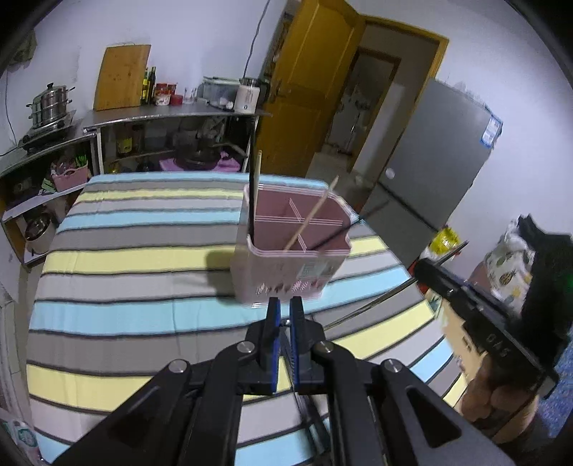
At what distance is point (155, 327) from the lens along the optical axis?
9.29 inches

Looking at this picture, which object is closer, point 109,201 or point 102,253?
point 102,253

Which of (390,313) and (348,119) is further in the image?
(348,119)

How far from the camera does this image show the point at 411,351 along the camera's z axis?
0.318 metres

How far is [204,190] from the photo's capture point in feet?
1.607

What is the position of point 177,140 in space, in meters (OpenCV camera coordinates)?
(-0.736, -0.733, 1.278)

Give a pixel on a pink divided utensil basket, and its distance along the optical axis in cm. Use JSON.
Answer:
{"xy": [287, 272], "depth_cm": 28.0}

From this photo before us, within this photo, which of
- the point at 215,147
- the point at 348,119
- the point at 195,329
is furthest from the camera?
the point at 348,119

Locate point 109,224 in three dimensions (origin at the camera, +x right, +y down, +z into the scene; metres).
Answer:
(-0.324, -0.041, 0.314)

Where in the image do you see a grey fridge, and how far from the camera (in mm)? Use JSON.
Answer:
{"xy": [437, 161], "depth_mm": 906}

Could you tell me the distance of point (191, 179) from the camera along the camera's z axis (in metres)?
0.519

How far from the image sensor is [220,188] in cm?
51.8

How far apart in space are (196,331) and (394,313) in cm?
34.7

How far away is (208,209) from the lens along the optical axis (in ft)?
1.417

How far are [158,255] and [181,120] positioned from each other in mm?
1401

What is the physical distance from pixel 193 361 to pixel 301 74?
5.970ft

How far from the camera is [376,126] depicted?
253.1 centimetres

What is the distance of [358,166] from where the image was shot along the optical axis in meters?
2.991

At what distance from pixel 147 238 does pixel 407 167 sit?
49.40 inches

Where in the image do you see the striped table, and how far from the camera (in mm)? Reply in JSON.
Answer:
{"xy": [125, 287], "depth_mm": 255}
